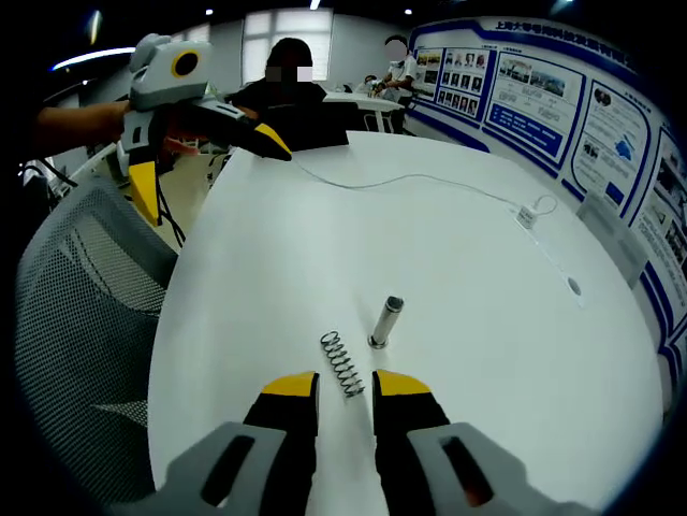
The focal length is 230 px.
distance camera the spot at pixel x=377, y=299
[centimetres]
21.0 centimetres.
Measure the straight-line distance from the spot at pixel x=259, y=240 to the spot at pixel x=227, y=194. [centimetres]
14.8 centimetres.
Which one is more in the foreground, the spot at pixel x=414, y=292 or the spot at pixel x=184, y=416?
The spot at pixel x=184, y=416.
